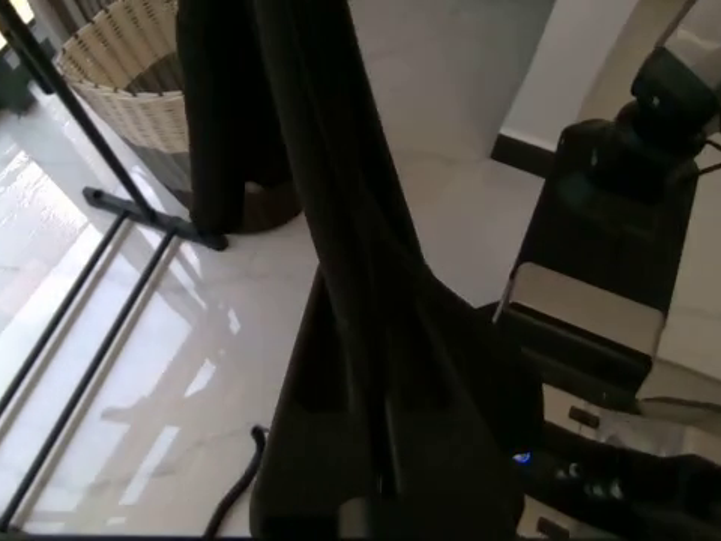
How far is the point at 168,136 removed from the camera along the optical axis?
80.6cm

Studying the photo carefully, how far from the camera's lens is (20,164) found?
1147 mm

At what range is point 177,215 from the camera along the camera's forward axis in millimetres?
1110

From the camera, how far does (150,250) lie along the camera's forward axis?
1.067m

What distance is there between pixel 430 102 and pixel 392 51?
213mm

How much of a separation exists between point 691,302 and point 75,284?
1.314 metres

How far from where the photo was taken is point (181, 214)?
111.1 centimetres

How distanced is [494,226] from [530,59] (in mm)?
549

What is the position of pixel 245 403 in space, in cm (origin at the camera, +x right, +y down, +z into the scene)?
(-22.4, 26.0, 94.0)

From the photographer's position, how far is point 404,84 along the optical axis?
1341mm

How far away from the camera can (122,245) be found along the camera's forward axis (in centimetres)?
106.7

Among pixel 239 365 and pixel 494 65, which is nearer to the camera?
pixel 239 365

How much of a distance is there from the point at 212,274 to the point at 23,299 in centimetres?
41.1

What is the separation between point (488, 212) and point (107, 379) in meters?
0.911

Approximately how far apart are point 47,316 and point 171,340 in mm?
276

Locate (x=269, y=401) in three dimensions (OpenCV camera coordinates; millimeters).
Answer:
(-177, 256, 941)

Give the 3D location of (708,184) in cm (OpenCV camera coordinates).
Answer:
(81.2, -20.3, 122.6)

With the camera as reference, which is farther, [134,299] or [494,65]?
[494,65]

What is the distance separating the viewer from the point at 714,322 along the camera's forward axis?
3.534 ft

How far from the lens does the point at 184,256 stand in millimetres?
1074
